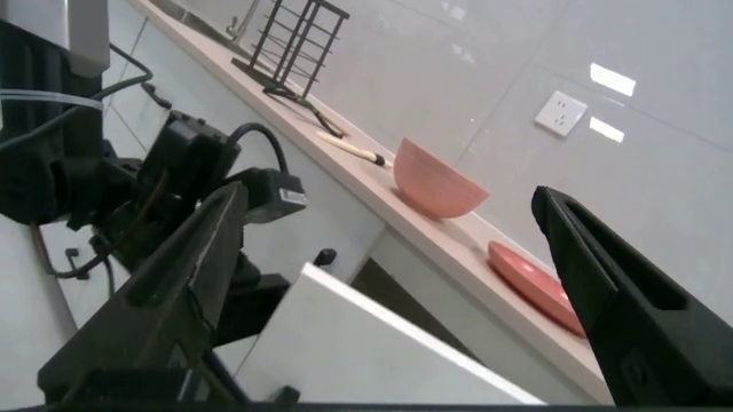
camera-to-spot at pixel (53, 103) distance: 25.9 cm.
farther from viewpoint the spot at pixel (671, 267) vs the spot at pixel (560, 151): The spot at pixel (560, 151).
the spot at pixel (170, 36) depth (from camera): 75.1 cm.
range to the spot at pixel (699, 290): 70.7 cm.
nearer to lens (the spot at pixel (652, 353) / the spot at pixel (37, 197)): The spot at pixel (652, 353).
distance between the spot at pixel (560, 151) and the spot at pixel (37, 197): 90.9 cm.
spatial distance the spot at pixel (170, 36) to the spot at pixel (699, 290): 113.7 cm.
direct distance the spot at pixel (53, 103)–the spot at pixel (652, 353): 34.4 cm.
